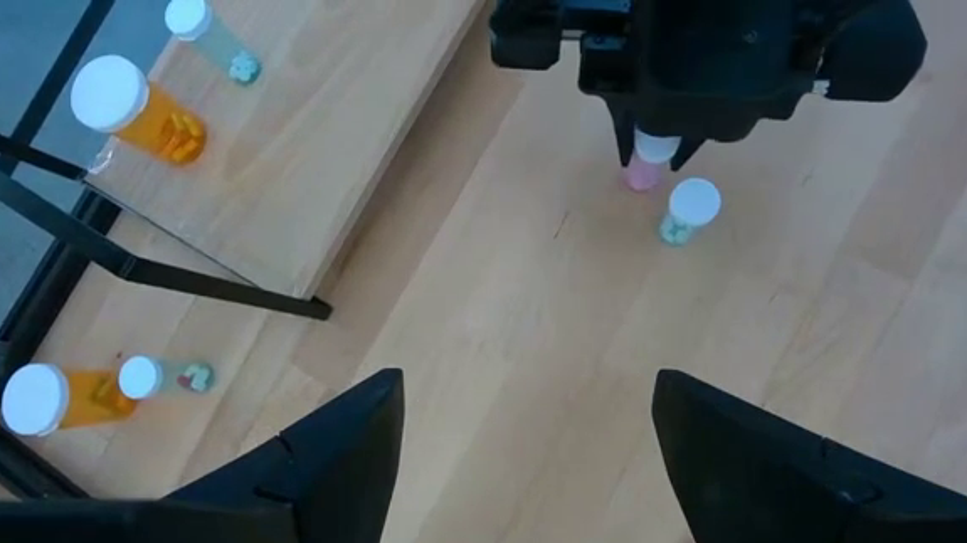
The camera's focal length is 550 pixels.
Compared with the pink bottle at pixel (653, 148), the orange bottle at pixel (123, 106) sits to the left in the photo.
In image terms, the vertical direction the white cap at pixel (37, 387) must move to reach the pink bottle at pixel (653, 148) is up.
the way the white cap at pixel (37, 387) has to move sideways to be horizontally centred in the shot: right.
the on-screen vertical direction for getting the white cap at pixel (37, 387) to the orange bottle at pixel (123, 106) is up
